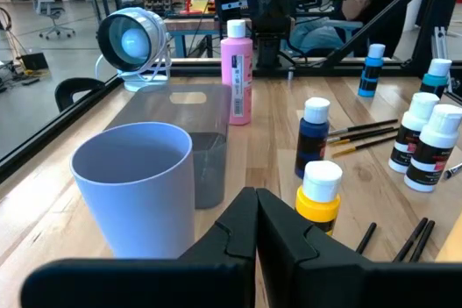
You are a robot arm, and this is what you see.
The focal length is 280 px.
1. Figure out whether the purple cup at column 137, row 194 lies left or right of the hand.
Left
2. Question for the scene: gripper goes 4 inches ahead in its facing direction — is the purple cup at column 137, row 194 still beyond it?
No
